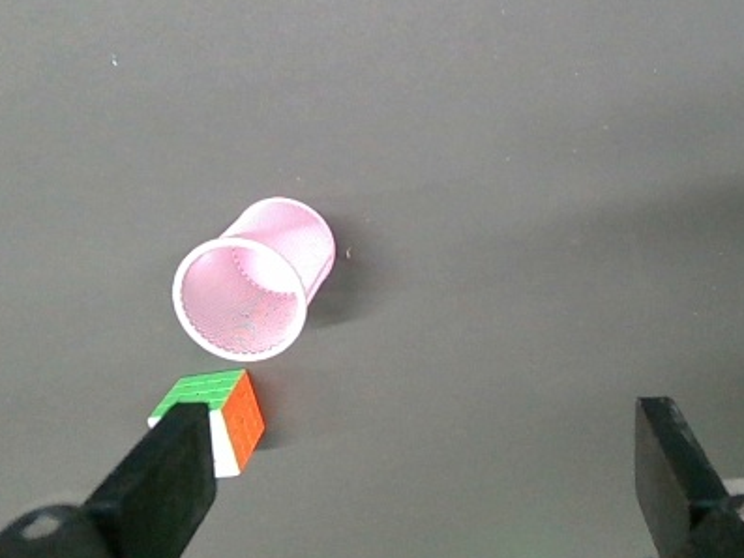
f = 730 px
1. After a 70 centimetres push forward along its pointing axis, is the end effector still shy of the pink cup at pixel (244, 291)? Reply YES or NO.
NO
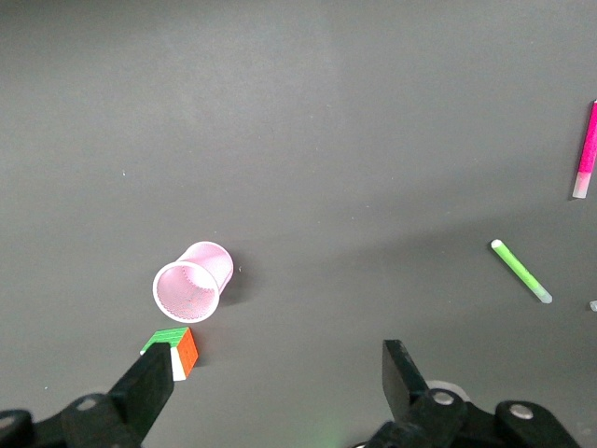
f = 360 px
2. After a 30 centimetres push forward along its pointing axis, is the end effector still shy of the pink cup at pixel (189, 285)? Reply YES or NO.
YES
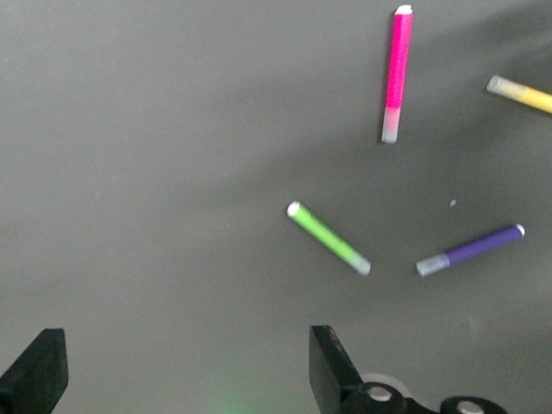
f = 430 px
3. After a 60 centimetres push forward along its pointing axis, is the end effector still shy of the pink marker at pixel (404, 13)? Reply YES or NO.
NO
